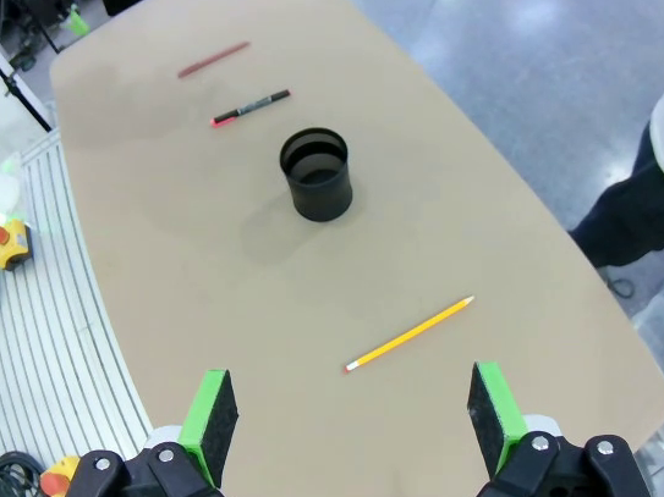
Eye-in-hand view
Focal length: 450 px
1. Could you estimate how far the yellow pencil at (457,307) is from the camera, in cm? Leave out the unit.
52.9
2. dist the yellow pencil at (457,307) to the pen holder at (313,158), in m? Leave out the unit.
0.261
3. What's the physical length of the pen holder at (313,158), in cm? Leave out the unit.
12.3
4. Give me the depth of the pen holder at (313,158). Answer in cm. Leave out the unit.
56.5
